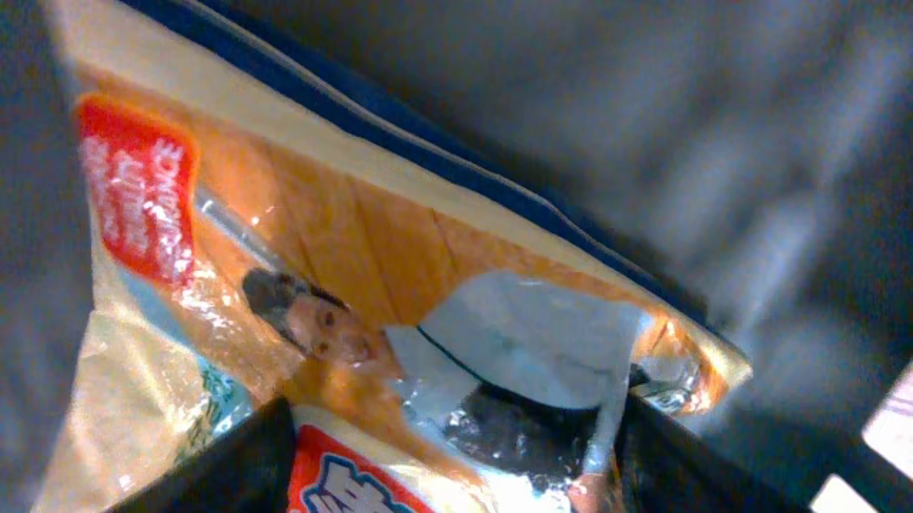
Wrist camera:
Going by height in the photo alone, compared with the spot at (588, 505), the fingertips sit higher.
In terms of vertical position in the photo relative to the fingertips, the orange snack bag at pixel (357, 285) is further up.
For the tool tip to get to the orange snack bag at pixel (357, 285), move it 1.5 cm to the left, 3.4 cm up and 0.4 cm back.
